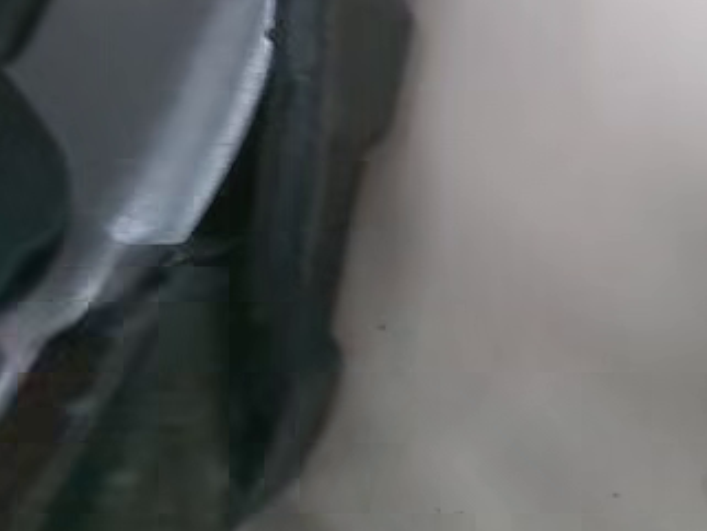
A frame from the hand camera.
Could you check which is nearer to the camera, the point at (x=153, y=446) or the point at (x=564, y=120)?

The point at (x=153, y=446)

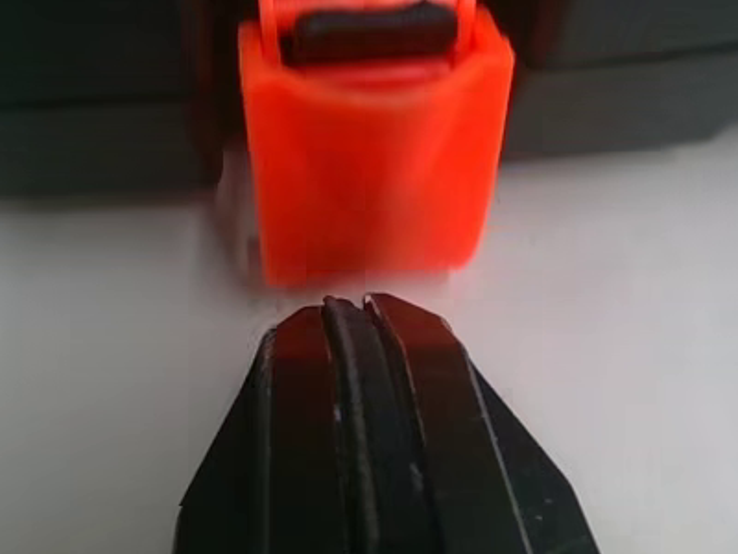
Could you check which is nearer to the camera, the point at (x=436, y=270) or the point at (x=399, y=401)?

The point at (x=399, y=401)

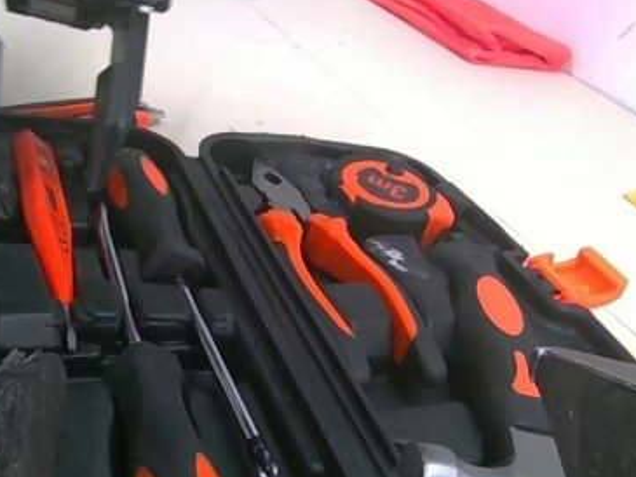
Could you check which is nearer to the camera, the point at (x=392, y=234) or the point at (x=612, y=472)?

The point at (x=612, y=472)

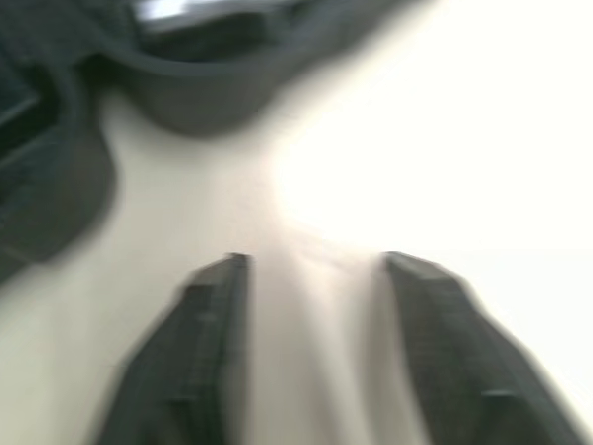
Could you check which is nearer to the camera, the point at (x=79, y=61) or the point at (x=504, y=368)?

The point at (x=504, y=368)

